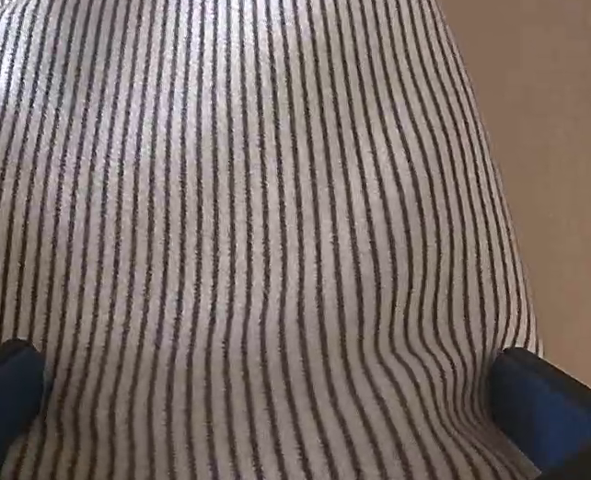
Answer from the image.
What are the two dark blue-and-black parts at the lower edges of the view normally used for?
Gripping and holding things
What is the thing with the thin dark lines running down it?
It is a piece of pale striped fabric.
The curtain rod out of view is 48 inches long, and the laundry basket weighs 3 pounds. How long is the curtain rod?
48 inches
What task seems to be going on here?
Handling a piece of fabric
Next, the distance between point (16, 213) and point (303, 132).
6.8 cm.
